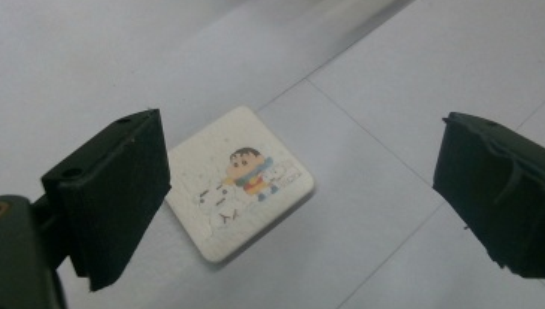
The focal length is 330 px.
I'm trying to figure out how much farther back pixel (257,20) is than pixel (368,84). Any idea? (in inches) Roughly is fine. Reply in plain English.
Estimated 1 inch.
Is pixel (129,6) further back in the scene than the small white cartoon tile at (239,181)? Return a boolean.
True
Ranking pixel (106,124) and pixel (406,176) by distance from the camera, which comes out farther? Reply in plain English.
Pixel (106,124), it's more distant.
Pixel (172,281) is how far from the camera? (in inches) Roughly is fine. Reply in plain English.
Maybe 5 inches.
